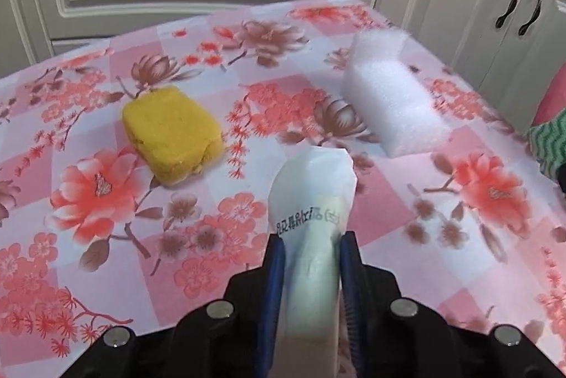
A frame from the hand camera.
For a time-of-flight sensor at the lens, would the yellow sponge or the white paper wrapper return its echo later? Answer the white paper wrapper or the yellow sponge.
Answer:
the yellow sponge
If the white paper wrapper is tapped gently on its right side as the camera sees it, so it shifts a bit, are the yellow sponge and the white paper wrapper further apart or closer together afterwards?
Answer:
closer together
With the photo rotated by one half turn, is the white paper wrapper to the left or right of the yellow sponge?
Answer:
left
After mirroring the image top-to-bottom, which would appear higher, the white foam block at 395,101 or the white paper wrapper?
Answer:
the white paper wrapper
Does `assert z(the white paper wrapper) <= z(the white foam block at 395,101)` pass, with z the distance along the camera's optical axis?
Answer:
yes
